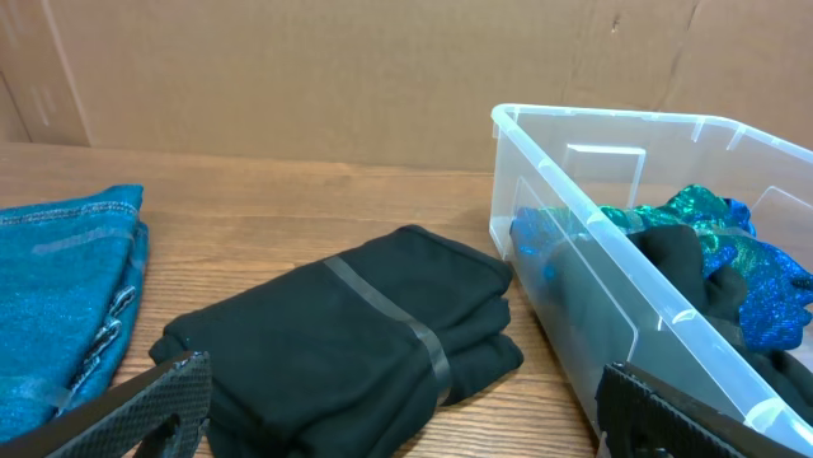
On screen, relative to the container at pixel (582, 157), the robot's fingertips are lower.
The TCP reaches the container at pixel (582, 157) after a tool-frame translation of 8 inches right, 2 inches down and 15 inches forward.
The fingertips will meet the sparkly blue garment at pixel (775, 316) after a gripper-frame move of 11 inches right, 5 inches down and 7 inches forward.
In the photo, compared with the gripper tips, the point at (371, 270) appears higher.
